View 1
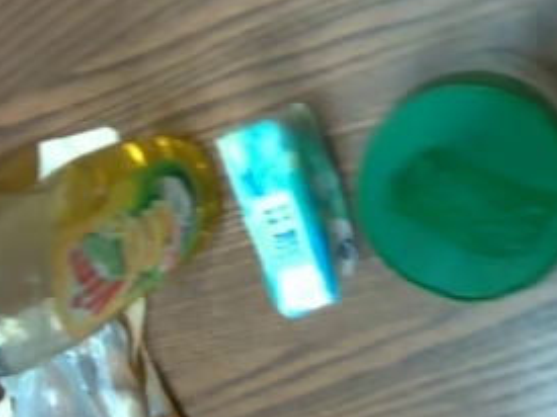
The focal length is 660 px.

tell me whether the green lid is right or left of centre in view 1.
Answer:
Right.
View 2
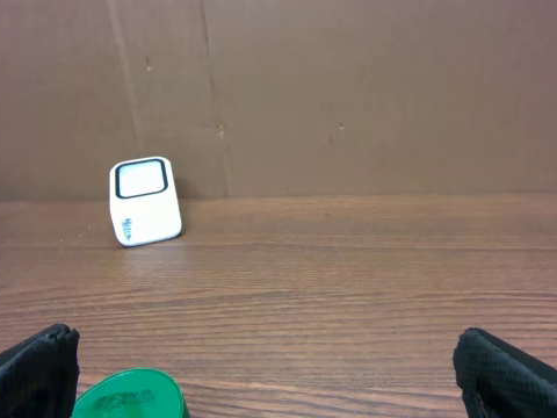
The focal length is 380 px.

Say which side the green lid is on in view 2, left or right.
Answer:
Left.
